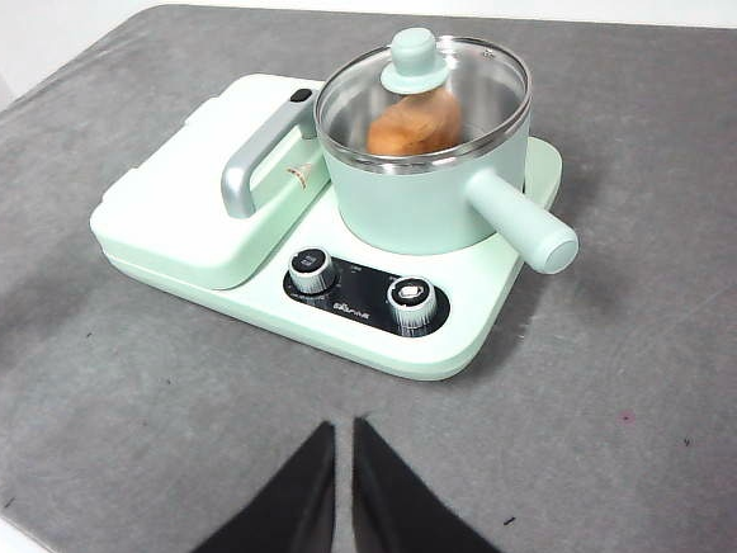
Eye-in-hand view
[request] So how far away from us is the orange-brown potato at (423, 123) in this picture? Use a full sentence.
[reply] The orange-brown potato at (423, 123) lies at roughly 41.0 centimetres from the camera.
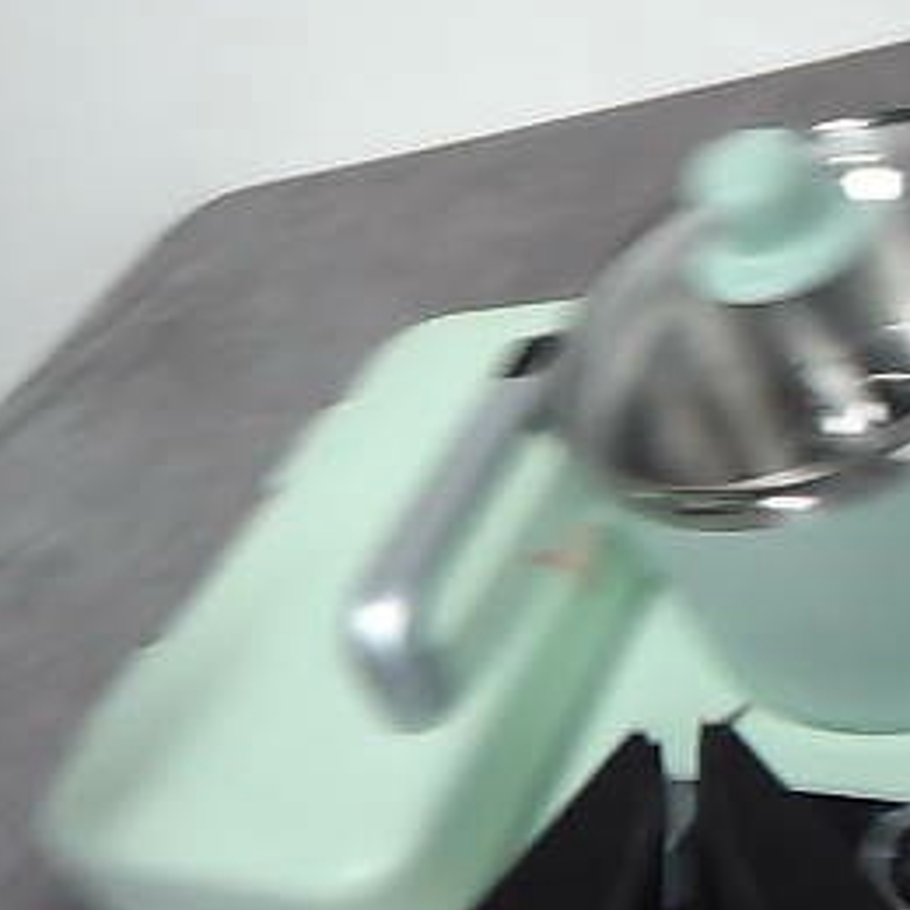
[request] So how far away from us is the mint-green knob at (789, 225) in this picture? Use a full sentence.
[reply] The mint-green knob at (789, 225) lies at roughly 39.1 centimetres from the camera.
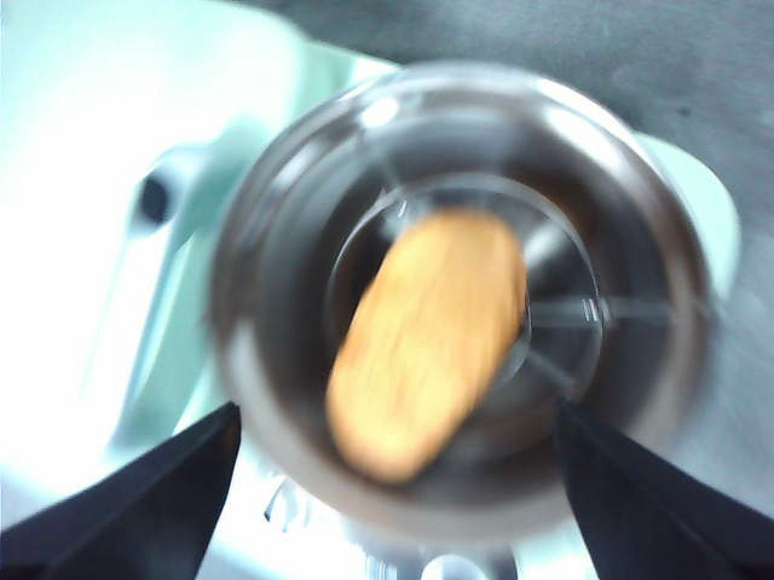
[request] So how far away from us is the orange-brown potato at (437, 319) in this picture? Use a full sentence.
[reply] The orange-brown potato at (437, 319) lies at roughly 17.4 centimetres from the camera.
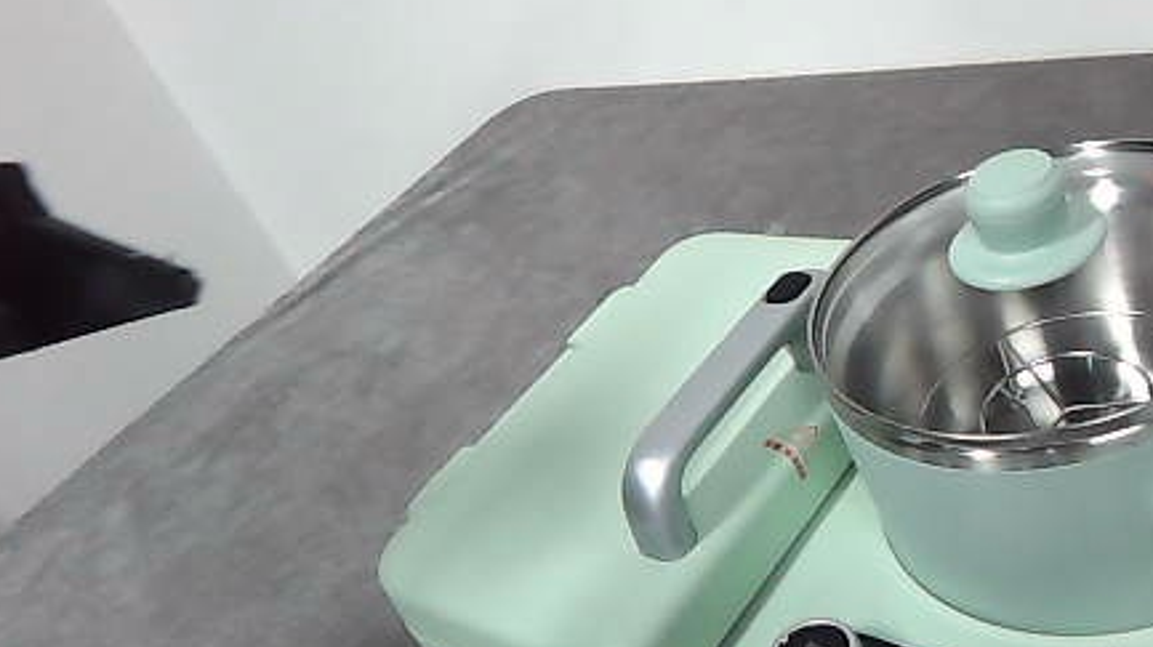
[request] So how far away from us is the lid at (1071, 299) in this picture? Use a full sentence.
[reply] The lid at (1071, 299) lies at roughly 38.5 centimetres from the camera.
